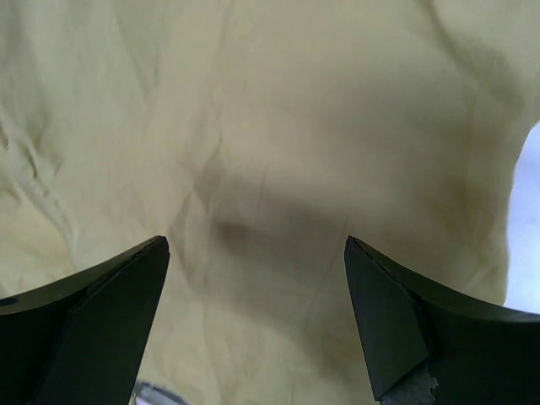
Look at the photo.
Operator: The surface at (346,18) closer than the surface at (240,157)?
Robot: yes
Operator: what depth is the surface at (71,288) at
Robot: 3.4 inches, roughly.
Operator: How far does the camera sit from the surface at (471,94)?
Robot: About 4.8 inches from the camera.
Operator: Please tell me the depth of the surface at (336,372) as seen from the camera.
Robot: I'd say 8.1 inches.
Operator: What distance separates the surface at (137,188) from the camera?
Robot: It's 7.7 inches away.
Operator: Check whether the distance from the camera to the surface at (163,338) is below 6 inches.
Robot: no
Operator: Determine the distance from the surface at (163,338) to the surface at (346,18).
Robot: Best guess: 9.6 inches.
